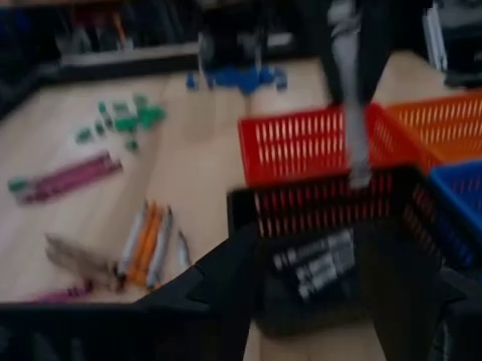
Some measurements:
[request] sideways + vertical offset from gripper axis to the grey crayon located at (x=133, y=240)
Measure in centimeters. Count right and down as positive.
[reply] (-14.2, 8.8)
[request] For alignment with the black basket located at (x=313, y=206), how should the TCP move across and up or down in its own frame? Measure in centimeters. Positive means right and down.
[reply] (1.4, 5.5)
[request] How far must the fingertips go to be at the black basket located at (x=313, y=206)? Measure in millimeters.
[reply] 162
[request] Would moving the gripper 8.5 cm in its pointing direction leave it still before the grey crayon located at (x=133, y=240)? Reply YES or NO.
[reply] YES.
